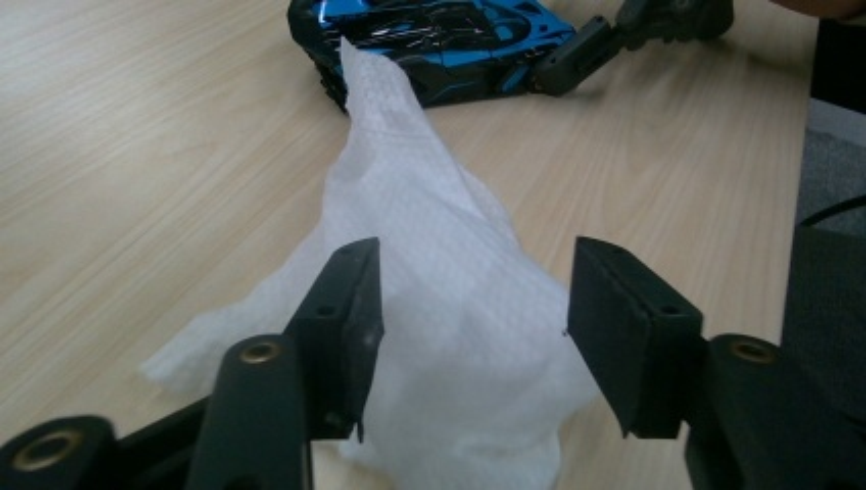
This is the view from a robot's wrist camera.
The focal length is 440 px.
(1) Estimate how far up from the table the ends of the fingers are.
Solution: 4.7 centimetres.
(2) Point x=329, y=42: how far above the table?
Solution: 2.7 centimetres.
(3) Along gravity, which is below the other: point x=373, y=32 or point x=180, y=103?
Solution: Point x=180, y=103.
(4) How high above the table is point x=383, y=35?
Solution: 2.6 centimetres.
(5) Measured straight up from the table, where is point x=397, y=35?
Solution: 2.6 centimetres.
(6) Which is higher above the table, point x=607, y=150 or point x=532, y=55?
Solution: Point x=532, y=55.
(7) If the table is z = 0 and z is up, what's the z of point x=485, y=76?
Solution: 1.6 centimetres.
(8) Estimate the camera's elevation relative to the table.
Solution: 14.4 centimetres.
